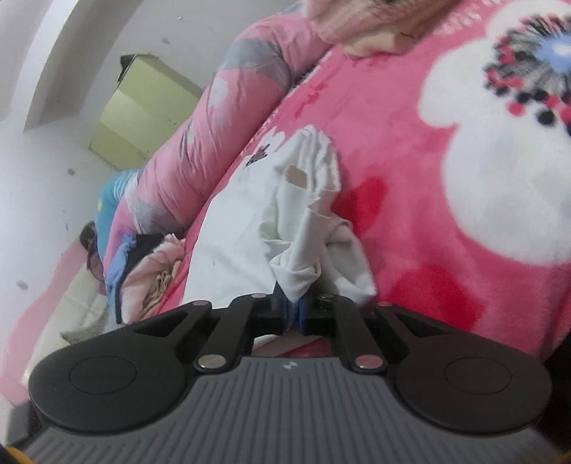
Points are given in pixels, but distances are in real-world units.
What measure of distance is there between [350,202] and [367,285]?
77 mm

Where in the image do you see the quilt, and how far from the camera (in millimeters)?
(221, 117), 719 millimeters

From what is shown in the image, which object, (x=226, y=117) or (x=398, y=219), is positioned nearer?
(x=398, y=219)

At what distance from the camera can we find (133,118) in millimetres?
2000

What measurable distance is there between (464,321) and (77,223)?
7.234ft

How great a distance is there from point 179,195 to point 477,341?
2.658ft

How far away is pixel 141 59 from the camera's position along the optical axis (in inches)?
70.25

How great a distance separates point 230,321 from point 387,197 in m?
0.11

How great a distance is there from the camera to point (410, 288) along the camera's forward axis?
0.337 ft

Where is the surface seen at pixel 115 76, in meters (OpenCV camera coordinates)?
(-1.863, -1.543, 2.084)

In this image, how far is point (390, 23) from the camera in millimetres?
239

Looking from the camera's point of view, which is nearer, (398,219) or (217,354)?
(217,354)

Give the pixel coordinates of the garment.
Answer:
[249, 221]

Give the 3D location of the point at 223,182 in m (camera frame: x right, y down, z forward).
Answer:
(-0.185, -0.107, 0.733)

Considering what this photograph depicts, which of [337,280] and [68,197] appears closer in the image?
[337,280]

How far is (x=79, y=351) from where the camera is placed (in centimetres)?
4.6

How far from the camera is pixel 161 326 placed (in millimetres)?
71

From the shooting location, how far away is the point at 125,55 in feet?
5.60

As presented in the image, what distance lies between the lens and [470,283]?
0.08m
